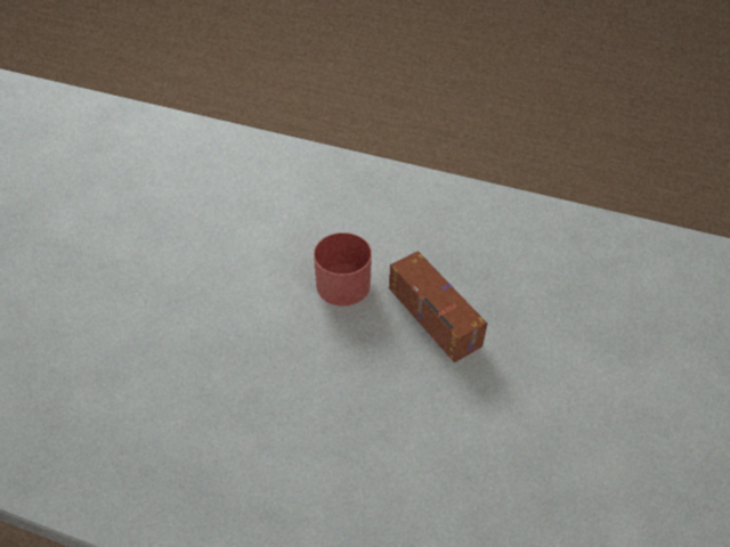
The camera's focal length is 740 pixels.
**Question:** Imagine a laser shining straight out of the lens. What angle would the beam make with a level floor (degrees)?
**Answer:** about 49°

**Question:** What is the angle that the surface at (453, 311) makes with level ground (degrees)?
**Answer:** about 0°

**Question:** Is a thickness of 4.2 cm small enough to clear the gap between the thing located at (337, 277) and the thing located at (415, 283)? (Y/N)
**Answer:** N

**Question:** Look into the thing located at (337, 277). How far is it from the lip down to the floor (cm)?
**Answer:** about 4.9 cm

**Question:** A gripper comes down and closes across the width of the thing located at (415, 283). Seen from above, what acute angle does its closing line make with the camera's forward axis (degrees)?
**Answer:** about 57°

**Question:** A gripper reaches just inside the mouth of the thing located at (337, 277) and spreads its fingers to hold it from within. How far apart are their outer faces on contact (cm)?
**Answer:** about 6.0 cm

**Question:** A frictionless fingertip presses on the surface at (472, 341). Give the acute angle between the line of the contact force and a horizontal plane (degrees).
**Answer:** about 0°

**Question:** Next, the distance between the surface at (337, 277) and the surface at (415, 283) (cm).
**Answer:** about 8.2 cm

